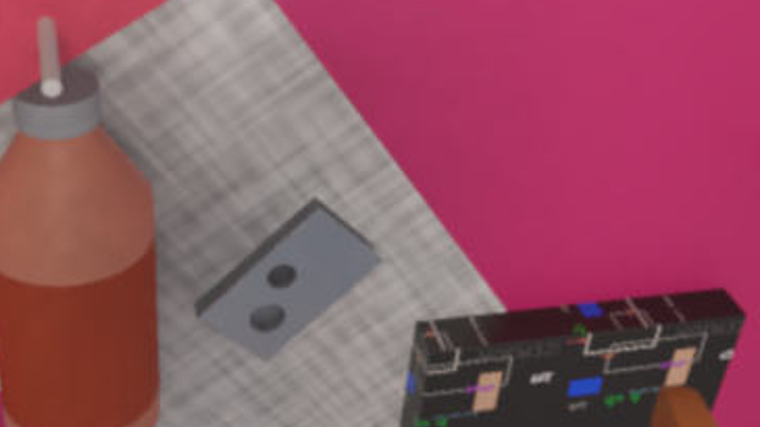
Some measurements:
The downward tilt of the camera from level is 51 degrees.
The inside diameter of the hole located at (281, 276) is 0.5 inches.
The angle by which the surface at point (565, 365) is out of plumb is 90 degrees.
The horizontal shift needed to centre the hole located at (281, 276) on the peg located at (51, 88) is 6.8 inches.
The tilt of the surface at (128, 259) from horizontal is 39 degrees.
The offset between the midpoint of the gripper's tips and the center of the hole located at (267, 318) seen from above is 9.3 inches.
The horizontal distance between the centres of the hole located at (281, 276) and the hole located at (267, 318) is 0.9 inches.
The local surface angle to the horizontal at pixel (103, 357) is 15 degrees.
